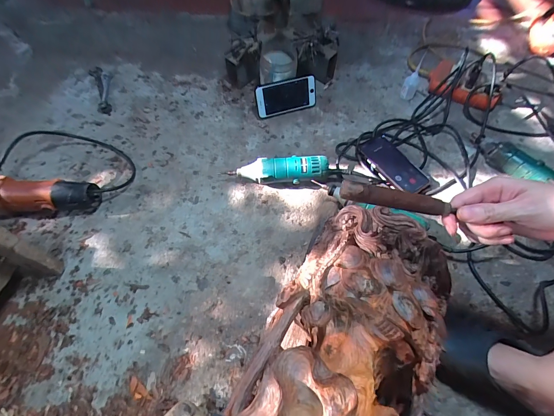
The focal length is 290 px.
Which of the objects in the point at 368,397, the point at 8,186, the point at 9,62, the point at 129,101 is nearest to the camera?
the point at 368,397

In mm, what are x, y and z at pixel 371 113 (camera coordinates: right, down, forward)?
(249, -247, 776)

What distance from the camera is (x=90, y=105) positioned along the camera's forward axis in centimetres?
79.7

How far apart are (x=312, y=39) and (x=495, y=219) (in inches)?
25.13

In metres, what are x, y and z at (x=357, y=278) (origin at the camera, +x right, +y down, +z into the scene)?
(0.087, 0.076, 0.318)

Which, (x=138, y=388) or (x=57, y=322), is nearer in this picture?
(x=138, y=388)

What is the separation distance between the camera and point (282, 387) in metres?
0.251

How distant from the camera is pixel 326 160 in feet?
2.013

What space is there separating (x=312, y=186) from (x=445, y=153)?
0.341 m

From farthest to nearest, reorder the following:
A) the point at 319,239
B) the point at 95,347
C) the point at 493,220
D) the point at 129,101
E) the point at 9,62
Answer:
the point at 9,62 → the point at 129,101 → the point at 95,347 → the point at 319,239 → the point at 493,220

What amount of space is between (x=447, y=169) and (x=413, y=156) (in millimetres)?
78

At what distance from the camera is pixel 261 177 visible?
62.0 cm

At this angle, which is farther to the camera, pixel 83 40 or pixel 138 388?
pixel 83 40

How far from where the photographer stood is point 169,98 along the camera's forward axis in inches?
32.06

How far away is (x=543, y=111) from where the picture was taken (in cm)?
77.2

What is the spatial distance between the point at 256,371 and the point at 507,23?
1.264 meters

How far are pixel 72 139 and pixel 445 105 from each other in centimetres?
92.3

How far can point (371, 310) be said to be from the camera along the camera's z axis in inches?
12.24

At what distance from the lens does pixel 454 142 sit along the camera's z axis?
721 millimetres

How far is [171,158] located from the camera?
0.702 metres

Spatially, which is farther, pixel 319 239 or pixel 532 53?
pixel 532 53

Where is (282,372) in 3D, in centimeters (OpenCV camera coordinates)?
(0.5, 14.9, 26.7)

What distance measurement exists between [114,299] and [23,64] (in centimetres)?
86.3
